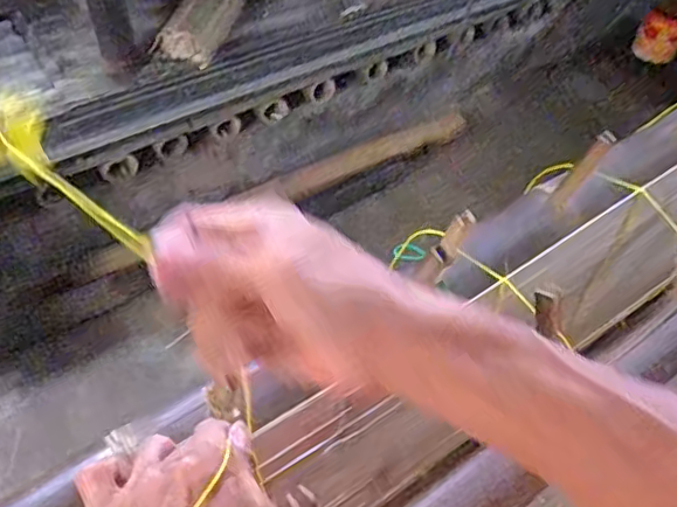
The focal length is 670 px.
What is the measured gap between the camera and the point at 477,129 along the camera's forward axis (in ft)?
5.862

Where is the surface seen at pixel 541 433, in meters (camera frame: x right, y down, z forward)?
(0.083, 0.074, 0.277)

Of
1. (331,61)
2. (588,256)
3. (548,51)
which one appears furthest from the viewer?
(548,51)

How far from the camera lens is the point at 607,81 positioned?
2.126m

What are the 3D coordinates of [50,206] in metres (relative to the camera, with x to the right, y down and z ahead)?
(-0.588, -0.097, 1.349)

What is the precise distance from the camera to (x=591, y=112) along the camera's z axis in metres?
2.155

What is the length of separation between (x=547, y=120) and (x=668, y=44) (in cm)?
43.9

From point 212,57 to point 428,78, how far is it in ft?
1.992

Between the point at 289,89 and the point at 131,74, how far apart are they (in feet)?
1.238

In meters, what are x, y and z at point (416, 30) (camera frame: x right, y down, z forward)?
(0.186, -0.531, 1.603)

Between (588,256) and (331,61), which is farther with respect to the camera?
(331,61)

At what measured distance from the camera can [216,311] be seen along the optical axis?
0.895 ft

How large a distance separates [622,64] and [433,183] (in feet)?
2.595

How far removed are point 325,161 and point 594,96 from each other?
96.2cm

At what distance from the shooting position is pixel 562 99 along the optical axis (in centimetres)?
212.6

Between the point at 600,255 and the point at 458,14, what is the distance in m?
1.213

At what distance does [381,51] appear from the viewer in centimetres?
159.5

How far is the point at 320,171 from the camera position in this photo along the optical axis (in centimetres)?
167.6

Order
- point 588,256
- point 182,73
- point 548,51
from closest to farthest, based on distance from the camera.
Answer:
point 588,256 → point 182,73 → point 548,51

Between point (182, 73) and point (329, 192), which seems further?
point (329, 192)

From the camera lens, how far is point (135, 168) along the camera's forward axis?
1.422 m

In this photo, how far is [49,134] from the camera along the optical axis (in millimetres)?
1279

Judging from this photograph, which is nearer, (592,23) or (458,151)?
(458,151)
